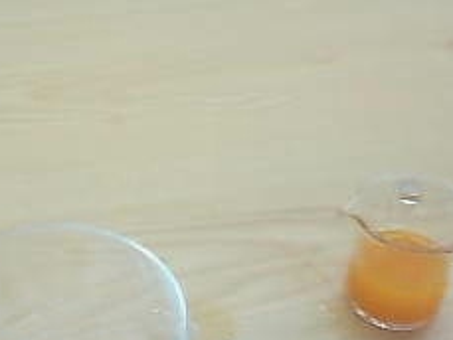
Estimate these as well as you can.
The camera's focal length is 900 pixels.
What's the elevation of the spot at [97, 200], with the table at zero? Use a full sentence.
Relative to the table, the height of the spot at [97, 200] is 0.0 cm.
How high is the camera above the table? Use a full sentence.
The lens's height over the table is 35.9 cm.
